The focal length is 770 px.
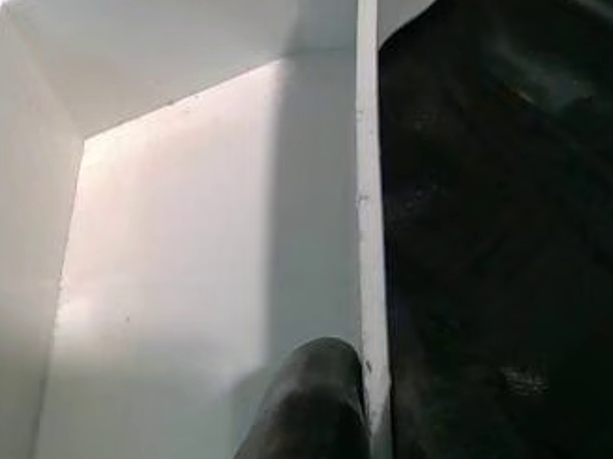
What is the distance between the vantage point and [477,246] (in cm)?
11.2

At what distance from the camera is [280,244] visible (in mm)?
123

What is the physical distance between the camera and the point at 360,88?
12.2 cm

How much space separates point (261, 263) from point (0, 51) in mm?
63

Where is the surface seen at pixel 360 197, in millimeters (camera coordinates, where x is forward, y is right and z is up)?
(112, 8, 5)

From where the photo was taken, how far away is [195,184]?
0.430 feet

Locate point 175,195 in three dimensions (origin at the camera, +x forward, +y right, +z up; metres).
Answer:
(0.131, -0.023, 0.006)

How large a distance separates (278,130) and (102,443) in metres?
0.059

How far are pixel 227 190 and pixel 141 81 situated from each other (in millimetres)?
28

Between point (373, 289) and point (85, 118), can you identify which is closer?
point (373, 289)

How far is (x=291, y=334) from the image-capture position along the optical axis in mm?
117

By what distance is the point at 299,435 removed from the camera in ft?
0.214

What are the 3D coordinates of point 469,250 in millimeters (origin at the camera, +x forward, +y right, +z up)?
(112, 24, -3)

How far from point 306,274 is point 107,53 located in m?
0.056

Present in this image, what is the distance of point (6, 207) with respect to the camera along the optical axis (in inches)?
4.90

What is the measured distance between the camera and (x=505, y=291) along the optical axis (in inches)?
4.18

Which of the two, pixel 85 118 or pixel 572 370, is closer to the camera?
pixel 572 370

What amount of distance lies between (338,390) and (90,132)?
0.286ft

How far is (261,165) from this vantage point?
12.9cm
